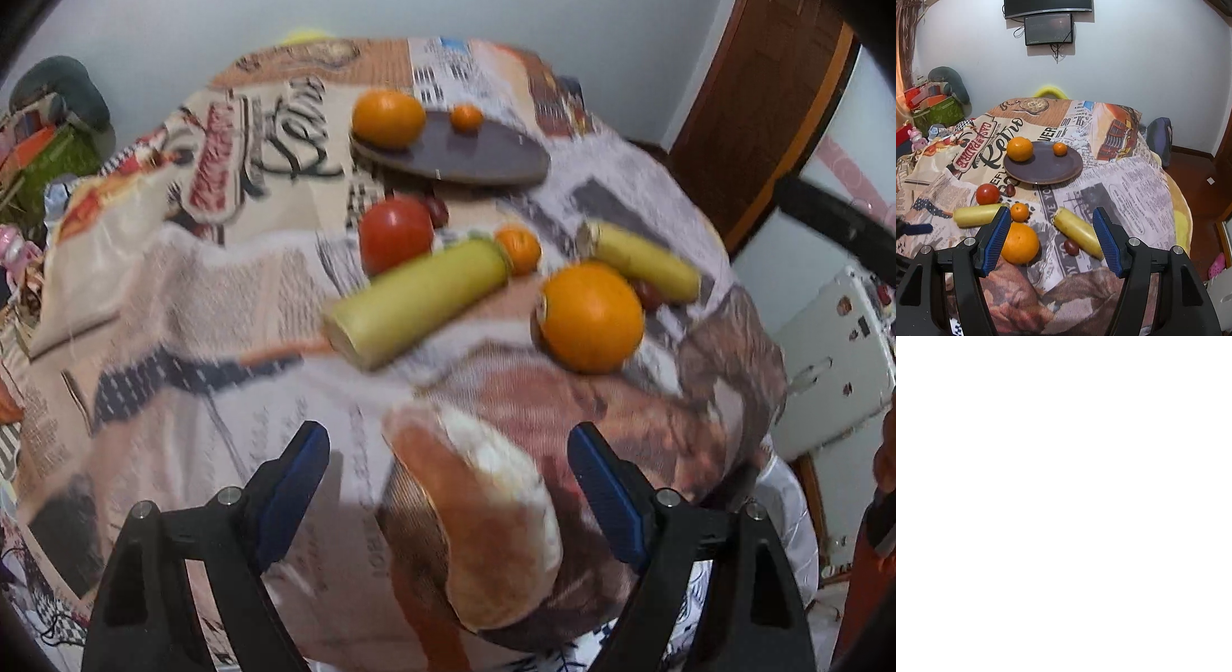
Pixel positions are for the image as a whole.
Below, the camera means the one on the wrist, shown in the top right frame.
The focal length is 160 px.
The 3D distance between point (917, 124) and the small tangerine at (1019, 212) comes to 175 centimeters.
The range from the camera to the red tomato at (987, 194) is 27 centimeters.
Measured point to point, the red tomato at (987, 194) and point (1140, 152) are 43 centimeters apart.
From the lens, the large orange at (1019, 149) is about 37 centimeters away.
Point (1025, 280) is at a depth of 18 centimeters.
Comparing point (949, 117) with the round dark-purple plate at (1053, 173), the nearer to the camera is the round dark-purple plate at (1053, 173).
